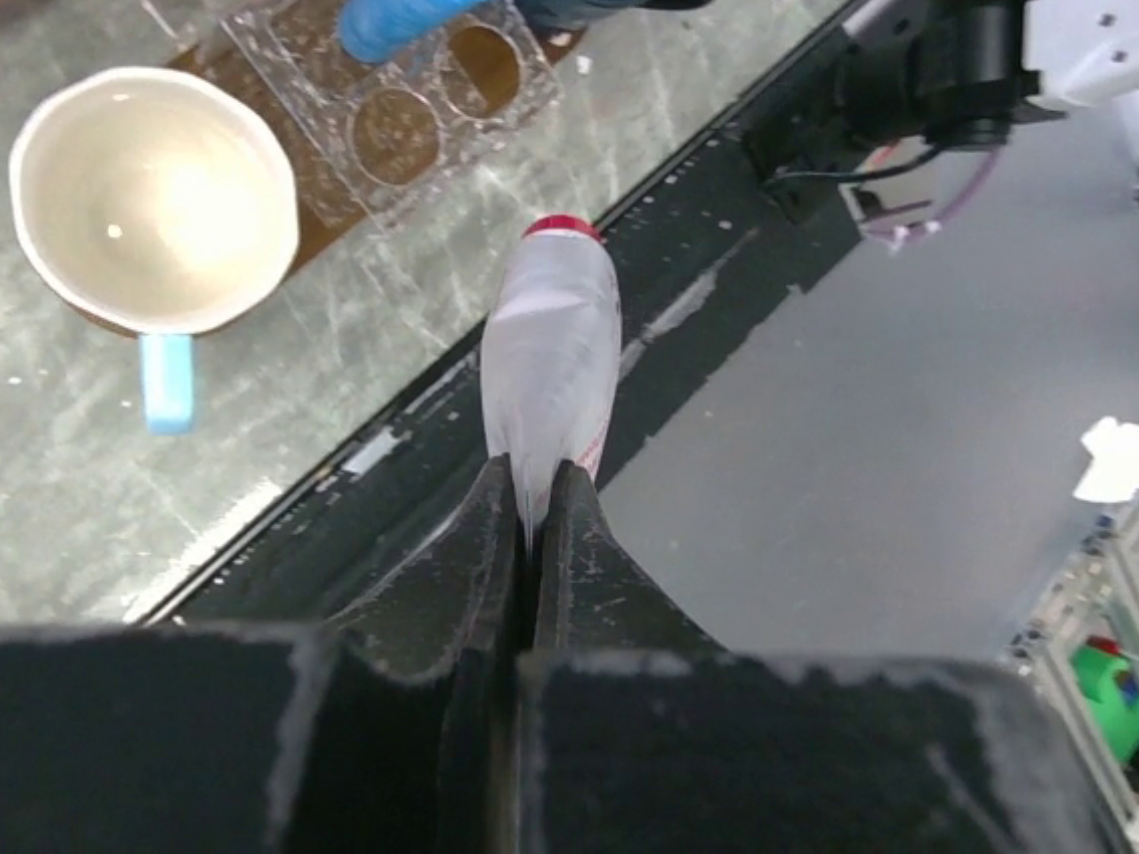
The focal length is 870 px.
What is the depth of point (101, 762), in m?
0.031
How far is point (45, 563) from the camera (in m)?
0.386
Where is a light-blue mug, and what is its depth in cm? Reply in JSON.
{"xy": [155, 216], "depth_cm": 34.2}
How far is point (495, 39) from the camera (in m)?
0.353
